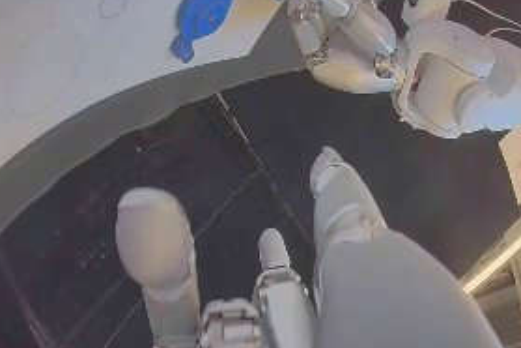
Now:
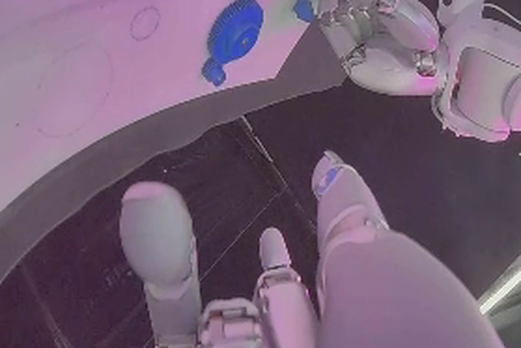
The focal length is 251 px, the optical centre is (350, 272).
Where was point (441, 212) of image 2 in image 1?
[417, 197]
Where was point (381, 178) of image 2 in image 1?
[358, 161]
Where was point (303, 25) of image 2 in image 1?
[275, 3]
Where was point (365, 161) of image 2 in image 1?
[341, 144]
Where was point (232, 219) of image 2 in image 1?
[206, 199]
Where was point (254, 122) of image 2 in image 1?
[229, 100]
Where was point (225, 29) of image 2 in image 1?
[193, 6]
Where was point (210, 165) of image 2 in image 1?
[185, 144]
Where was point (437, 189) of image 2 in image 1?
[414, 174]
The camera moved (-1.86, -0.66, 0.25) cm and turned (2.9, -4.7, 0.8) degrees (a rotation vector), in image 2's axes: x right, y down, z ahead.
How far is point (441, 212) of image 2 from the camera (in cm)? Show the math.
In image 1: (417, 197)
Lens distortion: too large to triangulate
Depth: about 104.7 cm
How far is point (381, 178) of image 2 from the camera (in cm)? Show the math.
In image 1: (358, 161)
Lens distortion: too large to triangulate
Depth: about 100.7 cm
